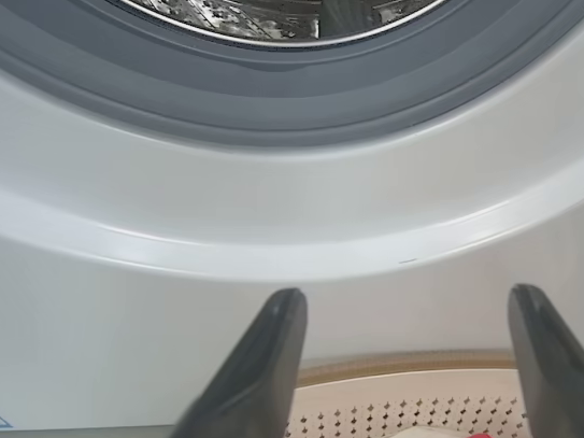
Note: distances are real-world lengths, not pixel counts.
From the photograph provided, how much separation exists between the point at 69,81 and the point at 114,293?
12.2 cm

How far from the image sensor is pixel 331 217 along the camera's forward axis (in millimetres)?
277

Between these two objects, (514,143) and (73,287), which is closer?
(514,143)

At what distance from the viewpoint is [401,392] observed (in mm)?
354

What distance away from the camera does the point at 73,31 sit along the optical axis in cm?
22.6

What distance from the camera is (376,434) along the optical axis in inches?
15.11

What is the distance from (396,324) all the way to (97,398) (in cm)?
22.4

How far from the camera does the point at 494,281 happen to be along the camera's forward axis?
0.944 feet

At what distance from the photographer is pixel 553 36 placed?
192mm

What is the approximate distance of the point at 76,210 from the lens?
10.90 inches

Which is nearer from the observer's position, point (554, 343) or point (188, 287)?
point (554, 343)

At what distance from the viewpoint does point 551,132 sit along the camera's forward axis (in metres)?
0.23

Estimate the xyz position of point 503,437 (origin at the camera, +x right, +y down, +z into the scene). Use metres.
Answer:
(0.154, 0.162, 0.360)

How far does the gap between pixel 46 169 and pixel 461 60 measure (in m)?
0.19

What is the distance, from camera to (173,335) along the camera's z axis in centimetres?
33.7

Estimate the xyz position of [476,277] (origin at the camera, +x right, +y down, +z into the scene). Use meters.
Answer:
(0.105, 0.034, 0.285)

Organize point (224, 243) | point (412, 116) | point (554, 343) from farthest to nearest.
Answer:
point (224, 243), point (412, 116), point (554, 343)

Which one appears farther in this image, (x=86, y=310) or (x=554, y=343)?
(x=86, y=310)

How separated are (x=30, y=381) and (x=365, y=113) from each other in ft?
0.98

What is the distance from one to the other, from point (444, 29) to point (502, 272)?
0.14 meters

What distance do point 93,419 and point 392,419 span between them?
22.8 centimetres

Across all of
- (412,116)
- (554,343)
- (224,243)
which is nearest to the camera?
(554,343)

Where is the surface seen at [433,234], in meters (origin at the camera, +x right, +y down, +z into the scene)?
(0.077, 0.009, 0.274)
